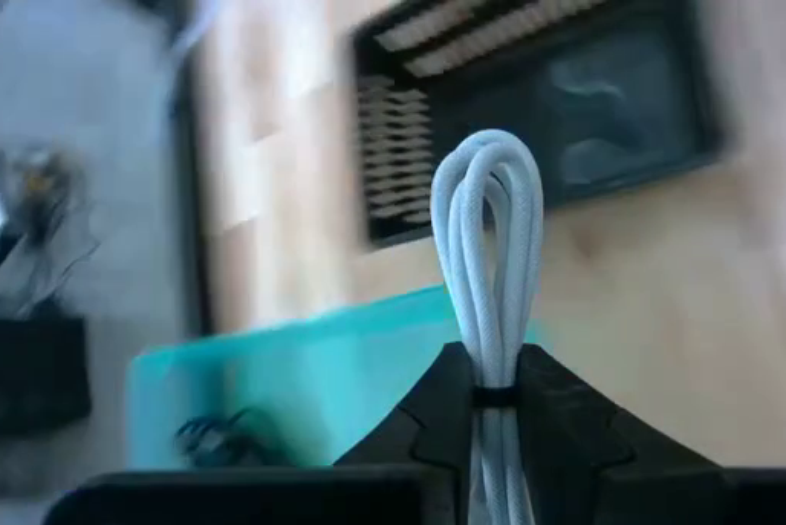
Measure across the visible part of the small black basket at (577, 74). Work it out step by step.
True size ≈ 15.3 cm
Opposite edges: (358, 131), (702, 61)
Apparent size = √((702 - 358)² + (131 - 61)²) = 351 px
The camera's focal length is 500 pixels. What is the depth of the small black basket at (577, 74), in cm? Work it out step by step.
Distance from the camera = focal length × true size / apparent size = 500 × 15.3 / 351 = 21.8 cm
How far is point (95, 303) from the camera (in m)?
1.839
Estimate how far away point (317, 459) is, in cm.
30.1
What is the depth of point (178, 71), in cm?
38.7
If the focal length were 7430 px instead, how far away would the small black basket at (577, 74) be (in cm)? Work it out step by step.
Distance from the camera = focal length × true size / apparent size = 7430 × 15.3 / 351 = 323.9 cm
